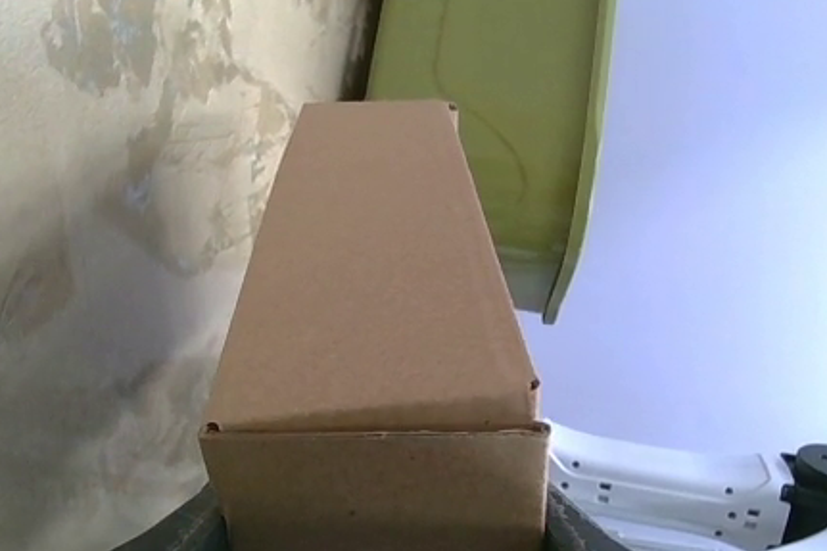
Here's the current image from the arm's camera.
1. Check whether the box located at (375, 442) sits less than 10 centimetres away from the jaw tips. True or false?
true
